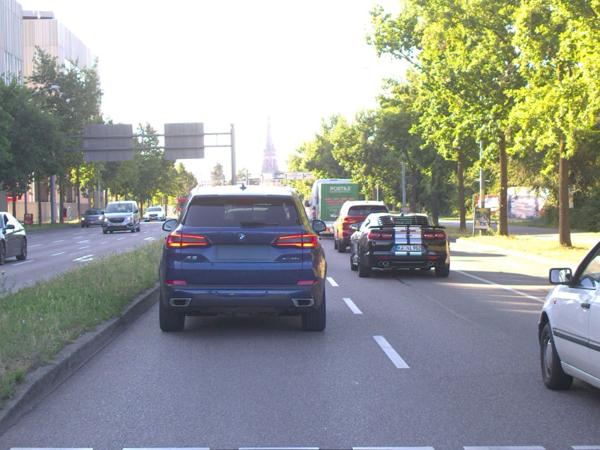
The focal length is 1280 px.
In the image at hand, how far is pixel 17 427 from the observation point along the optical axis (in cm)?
870

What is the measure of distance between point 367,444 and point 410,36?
135ft

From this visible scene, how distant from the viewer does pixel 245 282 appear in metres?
13.9

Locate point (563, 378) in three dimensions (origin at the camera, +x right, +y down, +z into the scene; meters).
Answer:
(2.08, 1.20, 10.19)

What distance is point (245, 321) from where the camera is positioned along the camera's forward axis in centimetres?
1444

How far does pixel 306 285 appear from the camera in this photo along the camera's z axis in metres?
13.8

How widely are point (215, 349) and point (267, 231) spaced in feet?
4.60

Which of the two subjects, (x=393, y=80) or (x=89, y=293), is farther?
(x=393, y=80)

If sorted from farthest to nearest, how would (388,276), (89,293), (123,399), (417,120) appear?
(417,120)
(388,276)
(89,293)
(123,399)

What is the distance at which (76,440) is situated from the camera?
8.42m

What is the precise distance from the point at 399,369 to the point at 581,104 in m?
20.3

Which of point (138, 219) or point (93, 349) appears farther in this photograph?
point (138, 219)

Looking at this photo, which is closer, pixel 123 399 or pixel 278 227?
pixel 123 399

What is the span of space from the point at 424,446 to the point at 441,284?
16.3 m

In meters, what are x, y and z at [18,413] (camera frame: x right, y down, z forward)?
(-1.96, 1.31, 8.95)

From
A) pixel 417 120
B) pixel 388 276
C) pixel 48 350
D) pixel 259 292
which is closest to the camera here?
pixel 48 350

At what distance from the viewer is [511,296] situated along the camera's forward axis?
2114cm

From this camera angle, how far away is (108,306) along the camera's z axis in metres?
15.9

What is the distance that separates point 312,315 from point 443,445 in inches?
231

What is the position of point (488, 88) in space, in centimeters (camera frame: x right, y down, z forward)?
(665, -479, 4551)

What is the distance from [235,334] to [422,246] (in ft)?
35.8

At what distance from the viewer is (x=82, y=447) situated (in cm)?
815

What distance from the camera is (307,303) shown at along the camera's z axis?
1395cm
